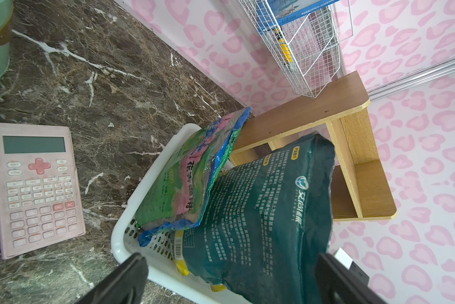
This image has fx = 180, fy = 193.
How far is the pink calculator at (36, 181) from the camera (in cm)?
23.4
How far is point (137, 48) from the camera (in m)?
0.436
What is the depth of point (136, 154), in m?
0.378
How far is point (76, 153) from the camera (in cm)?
30.1
